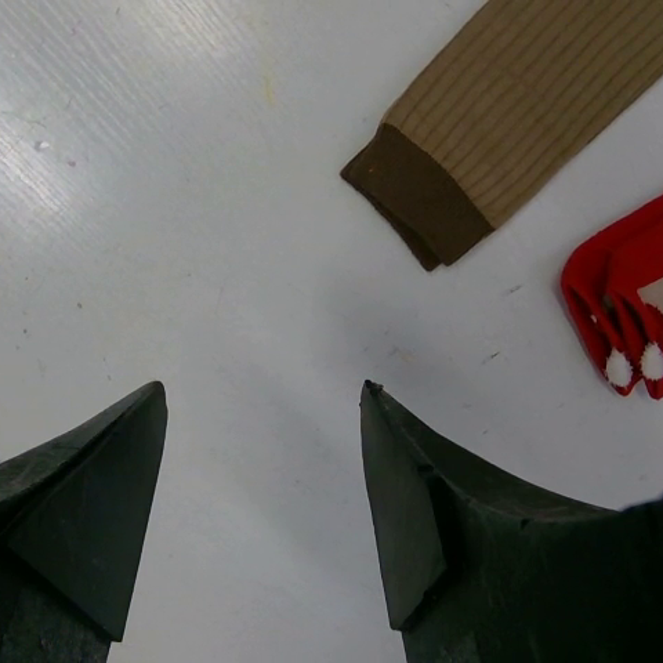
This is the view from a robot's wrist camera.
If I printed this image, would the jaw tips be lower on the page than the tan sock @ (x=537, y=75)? Yes.
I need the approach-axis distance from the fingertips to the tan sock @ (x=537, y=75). 0.154 metres.
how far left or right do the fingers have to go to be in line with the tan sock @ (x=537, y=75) 0.116 metres to the right.
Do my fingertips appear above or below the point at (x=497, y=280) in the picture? Below.
